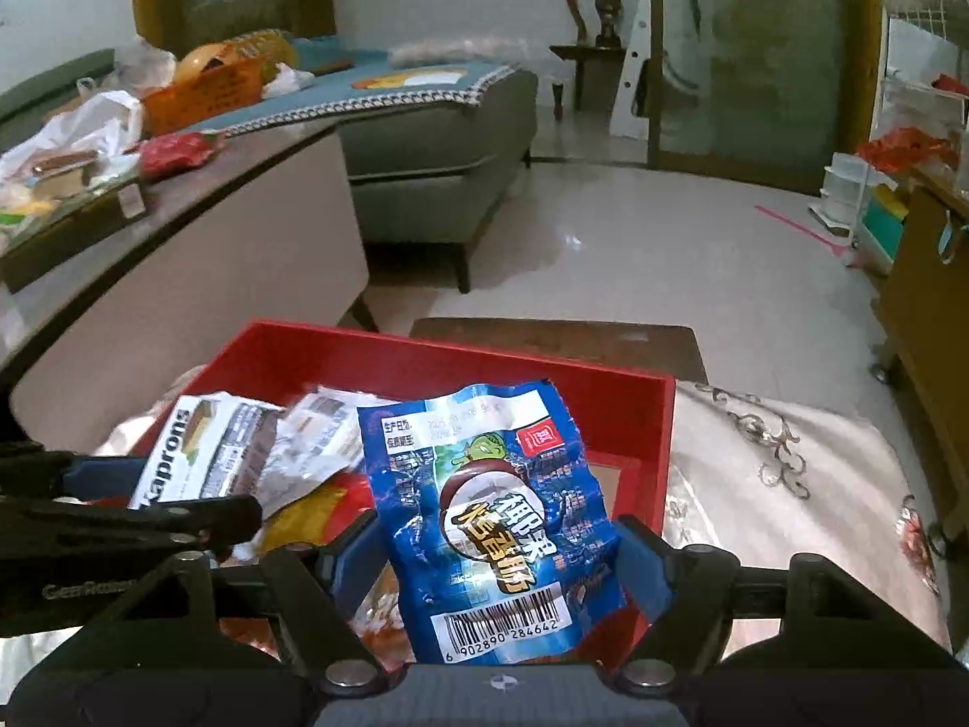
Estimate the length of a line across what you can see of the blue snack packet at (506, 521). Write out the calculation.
True size ≈ 5.9 cm
Edges: (390, 546), (602, 502)
Size in pixels = √((602 − 390)² + (546 − 502)²) = 217 px
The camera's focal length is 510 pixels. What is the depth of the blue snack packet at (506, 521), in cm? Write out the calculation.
Distance = focal length × true size / size in pixels = 510 × 5.9 / 217 = 13.9 cm
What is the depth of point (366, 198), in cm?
82.4
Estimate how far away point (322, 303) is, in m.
0.708
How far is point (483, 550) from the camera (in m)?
0.129
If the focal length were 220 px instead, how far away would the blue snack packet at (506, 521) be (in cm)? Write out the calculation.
Distance = focal length × true size / size in pixels = 220 × 5.9 / 217 = 6.0 cm
